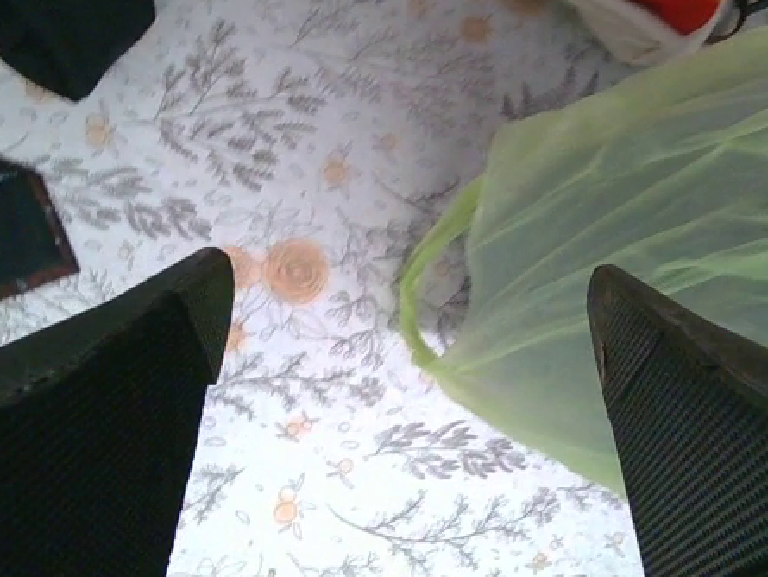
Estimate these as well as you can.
You're trying to reach the bag at (673, 209). Move left or right?

From what I can see, right.

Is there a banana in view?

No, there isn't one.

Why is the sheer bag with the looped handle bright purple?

It isn't purple; the sheer bag is light green.

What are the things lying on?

They are lying on a pale fabric printed with grey sprigs and orange flowers.

